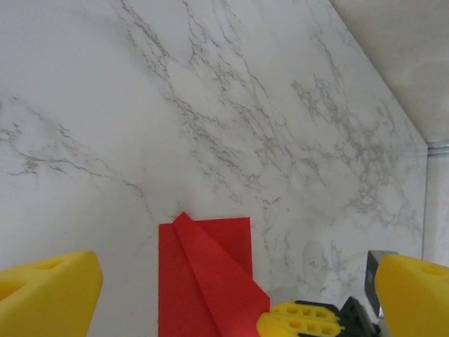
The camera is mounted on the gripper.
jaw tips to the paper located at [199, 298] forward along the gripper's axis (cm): 9.2
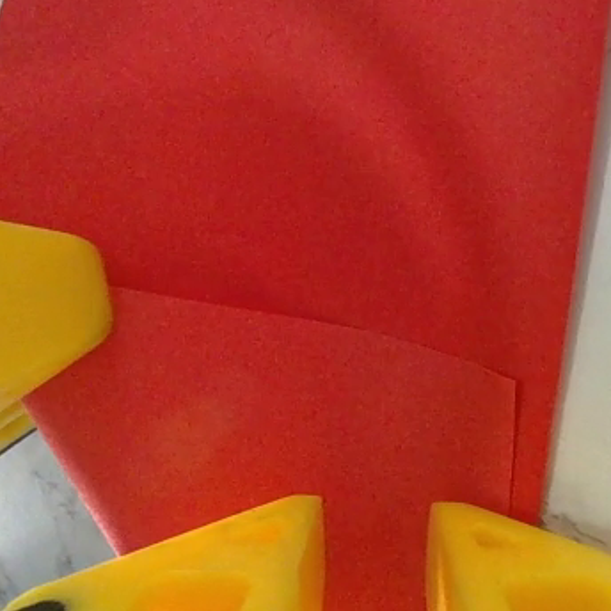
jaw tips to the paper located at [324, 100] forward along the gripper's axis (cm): 2.8
